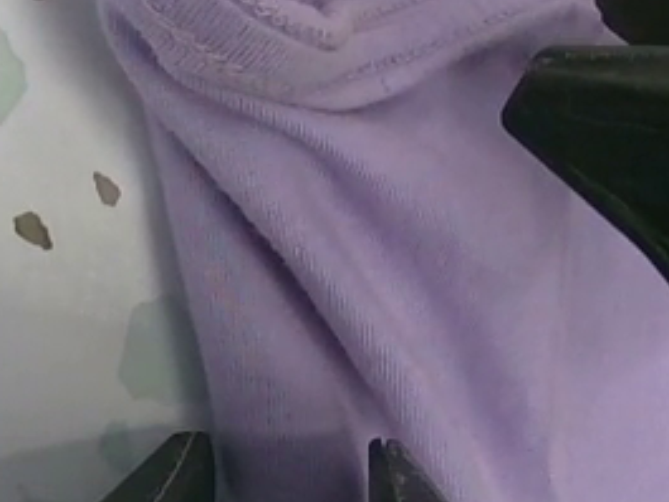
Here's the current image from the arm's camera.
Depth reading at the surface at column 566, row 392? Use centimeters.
Estimated at 20.1 centimetres.
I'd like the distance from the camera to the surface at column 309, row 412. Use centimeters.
It's 15.0 centimetres away.
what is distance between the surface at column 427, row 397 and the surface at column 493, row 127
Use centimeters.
Roughly 4.8 centimetres in a straight line.
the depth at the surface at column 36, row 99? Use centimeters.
I'd say 12.8 centimetres.
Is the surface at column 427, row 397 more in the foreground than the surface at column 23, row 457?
no
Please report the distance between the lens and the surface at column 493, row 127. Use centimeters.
It's about 17.0 centimetres away.
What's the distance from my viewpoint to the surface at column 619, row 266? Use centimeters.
Looks like 20.4 centimetres.
